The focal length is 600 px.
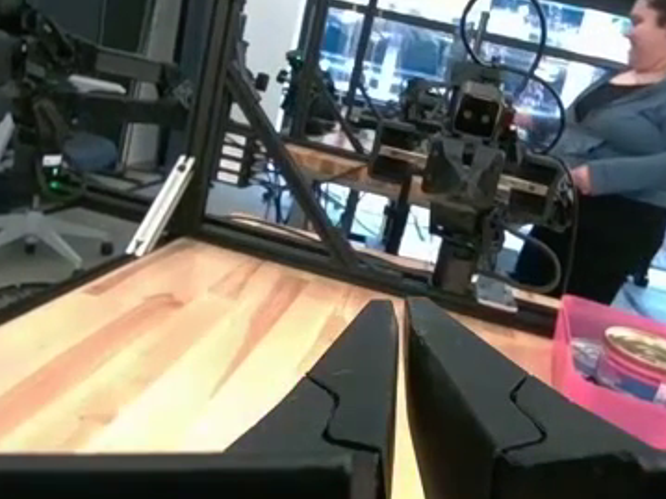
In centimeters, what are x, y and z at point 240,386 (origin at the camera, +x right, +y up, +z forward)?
(-7.3, -10.9, 48.8)

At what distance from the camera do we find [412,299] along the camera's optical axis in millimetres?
110

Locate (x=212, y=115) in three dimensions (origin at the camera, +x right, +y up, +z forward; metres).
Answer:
(-0.151, 0.169, 0.761)

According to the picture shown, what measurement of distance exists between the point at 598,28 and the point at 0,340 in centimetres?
453.2

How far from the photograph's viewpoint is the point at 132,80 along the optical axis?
3.027ft

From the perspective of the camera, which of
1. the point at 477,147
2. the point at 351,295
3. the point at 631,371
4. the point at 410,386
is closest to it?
the point at 410,386

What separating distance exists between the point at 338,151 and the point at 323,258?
123.4cm

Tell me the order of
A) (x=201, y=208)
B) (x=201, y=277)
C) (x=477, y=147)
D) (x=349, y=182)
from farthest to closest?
1. (x=349, y=182)
2. (x=201, y=208)
3. (x=201, y=277)
4. (x=477, y=147)

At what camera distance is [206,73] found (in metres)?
0.742

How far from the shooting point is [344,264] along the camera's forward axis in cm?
78.0

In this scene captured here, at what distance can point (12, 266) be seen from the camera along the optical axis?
258.1 centimetres

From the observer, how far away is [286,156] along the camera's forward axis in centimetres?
75.7

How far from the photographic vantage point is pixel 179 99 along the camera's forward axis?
0.948 meters

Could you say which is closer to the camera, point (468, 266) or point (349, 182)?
point (468, 266)

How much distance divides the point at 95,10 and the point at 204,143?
2927mm

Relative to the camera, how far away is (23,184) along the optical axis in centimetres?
84.3

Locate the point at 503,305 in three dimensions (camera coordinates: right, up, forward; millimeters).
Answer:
(217, -70, 762)

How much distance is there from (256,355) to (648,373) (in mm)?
341

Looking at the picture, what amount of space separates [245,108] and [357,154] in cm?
120.7

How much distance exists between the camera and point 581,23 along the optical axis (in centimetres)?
414.7

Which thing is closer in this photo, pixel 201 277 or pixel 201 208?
pixel 201 277

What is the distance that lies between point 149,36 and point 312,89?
1.627m

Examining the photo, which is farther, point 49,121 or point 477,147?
point 49,121
